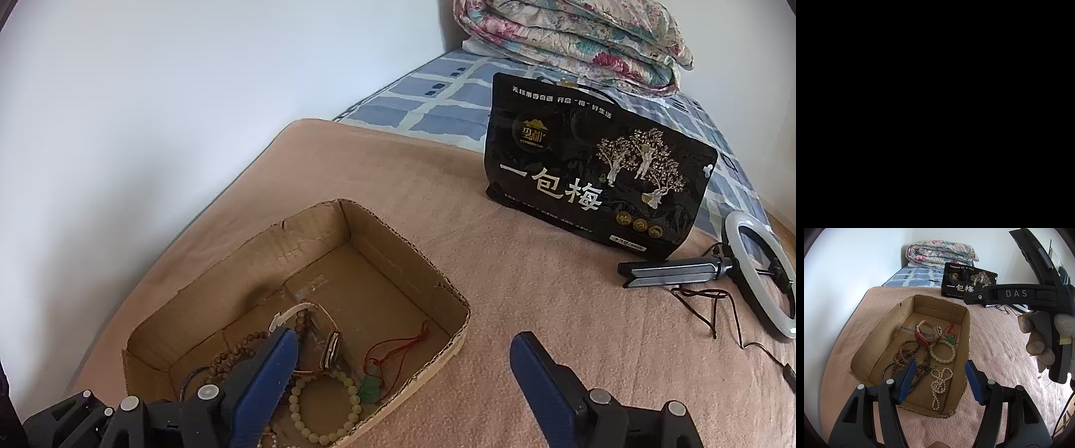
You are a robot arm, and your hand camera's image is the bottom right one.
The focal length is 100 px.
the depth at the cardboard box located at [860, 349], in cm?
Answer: It's about 13.8 centimetres away.
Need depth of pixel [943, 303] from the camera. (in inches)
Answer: The camera is 11.0 inches from pixel [943, 303].
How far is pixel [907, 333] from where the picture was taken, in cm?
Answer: About 25.2 centimetres from the camera.
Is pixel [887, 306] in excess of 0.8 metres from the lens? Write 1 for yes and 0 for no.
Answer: 0
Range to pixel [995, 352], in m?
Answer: Maybe 0.253 metres.
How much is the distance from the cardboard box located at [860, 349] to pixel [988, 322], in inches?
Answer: It's about 14.9 inches.
